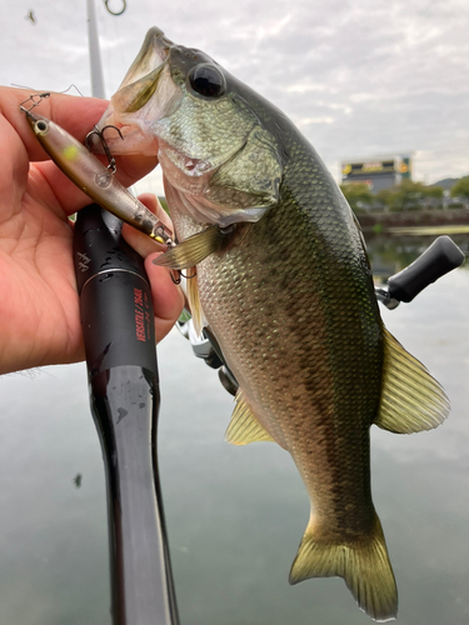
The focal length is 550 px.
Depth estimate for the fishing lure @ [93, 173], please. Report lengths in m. 0.213 meters
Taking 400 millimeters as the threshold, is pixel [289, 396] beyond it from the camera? nope
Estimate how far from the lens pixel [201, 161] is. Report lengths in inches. 8.4 inches
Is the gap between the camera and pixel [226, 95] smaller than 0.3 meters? yep
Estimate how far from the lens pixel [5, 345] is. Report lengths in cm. 22.0 centimeters
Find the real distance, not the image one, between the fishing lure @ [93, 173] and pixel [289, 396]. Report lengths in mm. 117 millimeters
